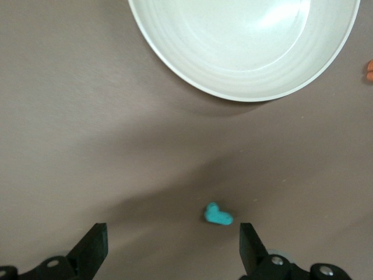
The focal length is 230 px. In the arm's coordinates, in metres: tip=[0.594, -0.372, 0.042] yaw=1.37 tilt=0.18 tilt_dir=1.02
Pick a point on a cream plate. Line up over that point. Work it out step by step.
Cream plate: at (244, 47)
Going straight down, the gripper lands at: (168, 200)
Offset right in the picture ≈ 0.075 m
Offset up in the picture ≈ 0.140 m
Picture right, in the arm's axes = (cos(yaw), sin(yaw)) = (cos(1.37), sin(1.37)) = (0.199, 0.980)
Picture up, in the arm's axes = (-sin(yaw), cos(yaw)) = (-0.980, 0.199)
Move = offset right * picture right + offset up * picture up = 0.075 * (0.199, 0.980) + 0.140 * (-0.980, 0.199) = (-0.122, 0.101) m
Goal = tip + move = (0.594, -0.372) + (-0.122, 0.101) = (0.472, -0.271) m
Length of the move = sqrt((-0.122)^2 + 0.101^2) = 0.158 m
Lined up already (within 0.02 m)? 0.158 >= 0.02, so no
